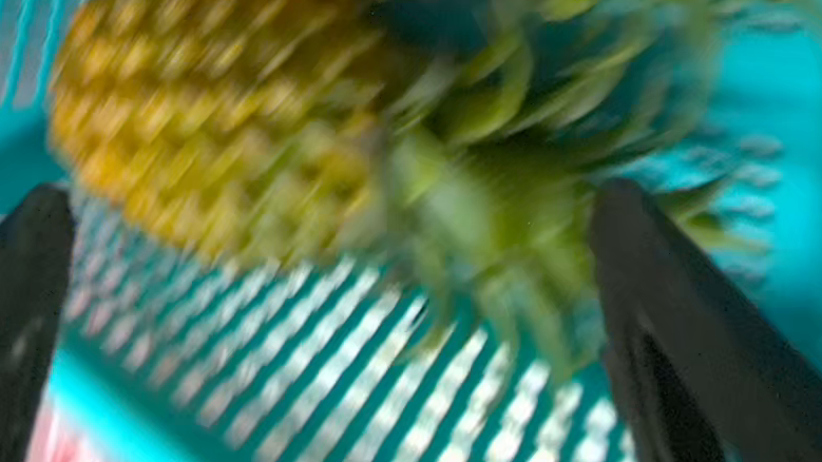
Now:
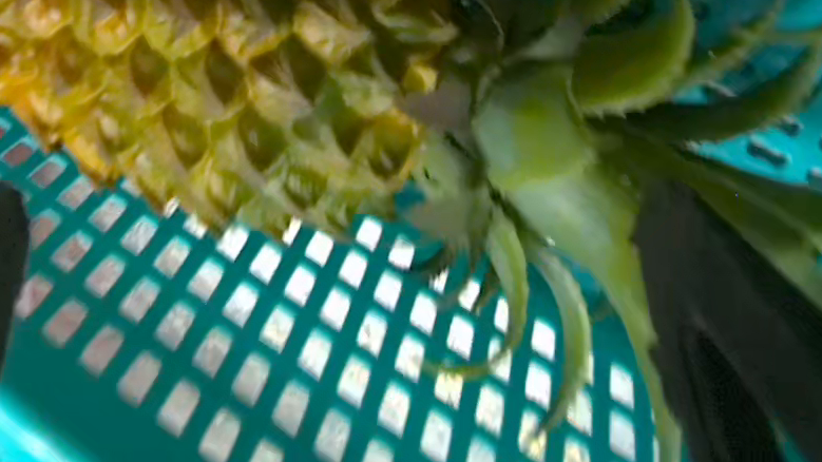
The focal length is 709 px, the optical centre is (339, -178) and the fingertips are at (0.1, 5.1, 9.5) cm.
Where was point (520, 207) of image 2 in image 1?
[419, 218]
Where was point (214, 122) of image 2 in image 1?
[216, 178]
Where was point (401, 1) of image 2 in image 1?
[340, 73]
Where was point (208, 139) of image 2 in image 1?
[214, 191]
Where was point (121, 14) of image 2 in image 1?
[157, 107]
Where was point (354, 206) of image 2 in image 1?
[324, 238]
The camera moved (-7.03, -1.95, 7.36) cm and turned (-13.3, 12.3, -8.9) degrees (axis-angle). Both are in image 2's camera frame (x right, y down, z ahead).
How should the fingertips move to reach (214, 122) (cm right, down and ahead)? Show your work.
Match in image 1: (216, 178)
Lens distortion: small
Corrected for the turn = (216, 178) rotated by (13.3, -12.3, 8.9) degrees = (26, -27)
Shift in x = 26 - 214 = -188 px
Pixels from centre = 26 - 339 = -313 px
Depth = (focal length × move right - pixels from centre × move ahead) / shift = (709 × (-7.03) - (-313) × 7.36) / (-188) = (-4984.27 - (-2303.68)) / (-188) = -2680.59 / (-188) = 14.3 cm
Right of the camera ≈ -2.5 cm
Down from the camera ≈ 5.7 cm
From the fingertips = (right, down, depth) - fingertips = (-2.5, 5.7, 14.3) - (0.1, 5.1, 9.5) = (-2.6, 0.6, 4.8) cm
Would closing now pinch that exact spot? no
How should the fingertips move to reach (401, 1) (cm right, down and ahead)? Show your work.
Match in image 1: (340, 73)
Lens distortion: small
Corrected for the turn = (340, 73) rotated by (13.3, -12.3, 8.9) degrees = (164, -111)
Shift in x = 164 - 401 = -237 px
Pixels from centre = 164 - 339 = -175 px
Depth = (focal length × move right - pixels from centre × move ahead) / shift = (709 × (-7.03) - (-175) × 7.36) / (-237) = (-4984.27 - (-1288)) / (-237) = -3696.27 / (-237) = 15.6 cm
Right of the camera ≈ 1.4 cm
Down from the camera ≈ 3.7 cm
From the fingertips = (right, down, depth) - fingertips = (1.4, 3.7, 15.6) - (0.1, 5.1, 9.5) = (1.3, -1.4, 6.1) cm
Would closing now pinch that exact spot? no
